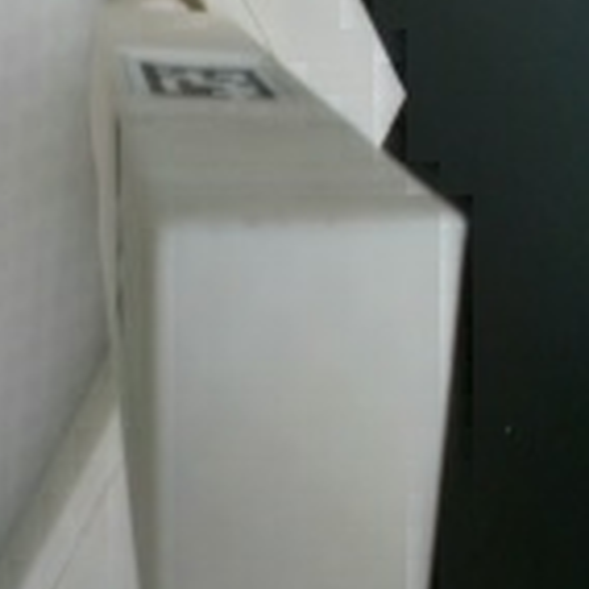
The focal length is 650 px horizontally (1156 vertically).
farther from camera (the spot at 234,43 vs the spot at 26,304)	the spot at 26,304
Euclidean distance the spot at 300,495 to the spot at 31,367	140 mm
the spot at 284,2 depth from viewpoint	162 mm
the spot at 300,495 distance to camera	66 mm
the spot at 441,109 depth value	215 mm
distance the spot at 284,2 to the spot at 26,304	85 mm
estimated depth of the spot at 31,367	183 mm
